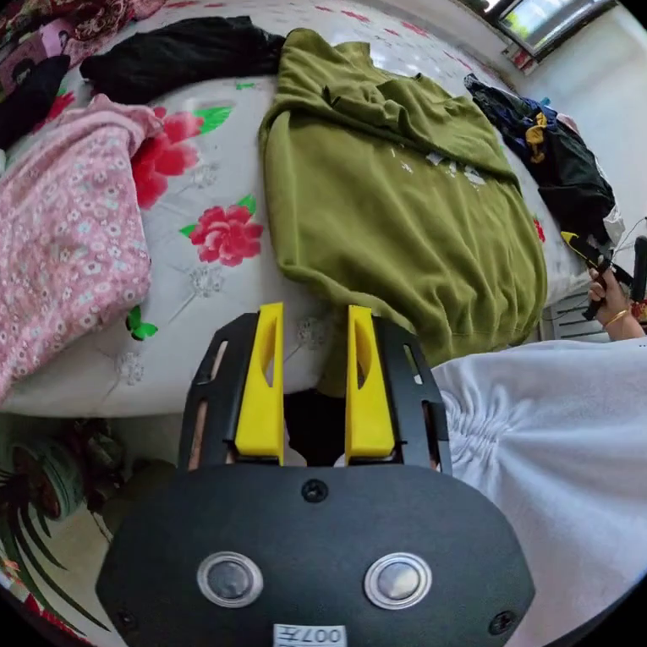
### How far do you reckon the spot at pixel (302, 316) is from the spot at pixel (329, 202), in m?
~0.19 metres

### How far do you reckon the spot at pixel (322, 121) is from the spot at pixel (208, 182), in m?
~0.25 metres

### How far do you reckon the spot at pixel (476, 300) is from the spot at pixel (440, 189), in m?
~0.25 metres

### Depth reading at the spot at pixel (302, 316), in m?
I'd say 0.32 metres.

